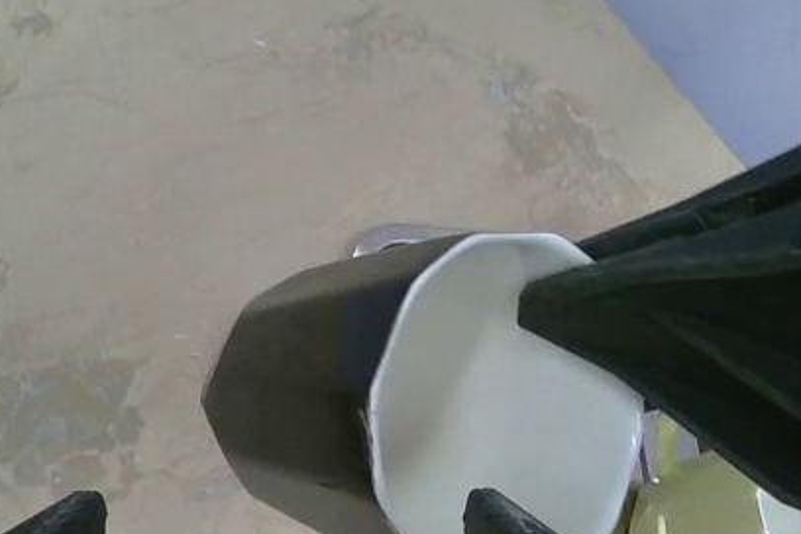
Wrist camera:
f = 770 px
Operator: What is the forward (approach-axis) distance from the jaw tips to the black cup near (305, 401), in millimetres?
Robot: The black cup near (305, 401): 28 mm.
